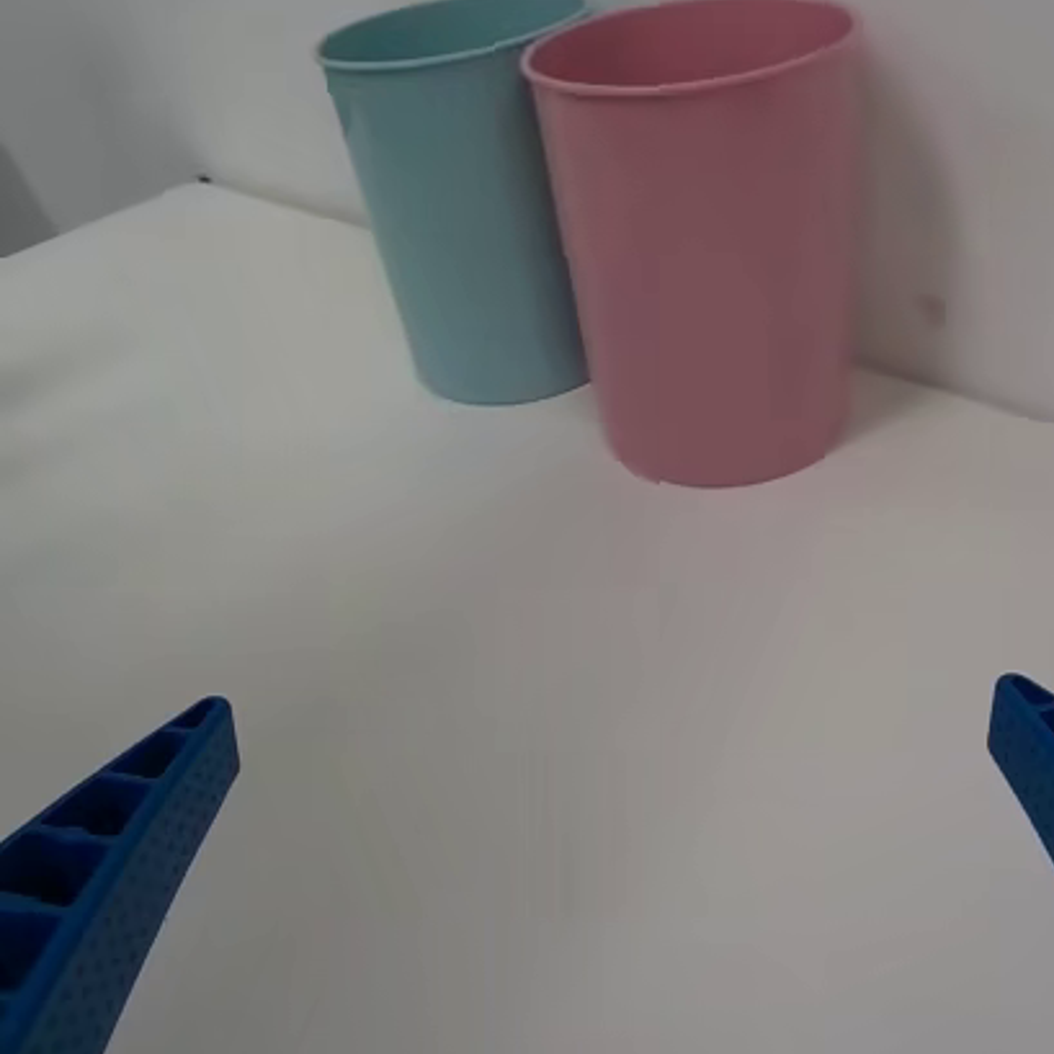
Operator: In the real world, how wide is the pink bin seen at (x=707, y=197)?
1) 0.143 m
2) 0.221 m
Robot: 1
Operator: how far the pink bin seen at (x=707, y=197) from the light blue bin seen at (x=439, y=127)
1) 0.302 m
2) 0.171 m
Robot: 2
Operator: How long is the pink bin seen at (x=707, y=197) from one end to the other?
1) 0.160 m
2) 0.261 m
Robot: 2
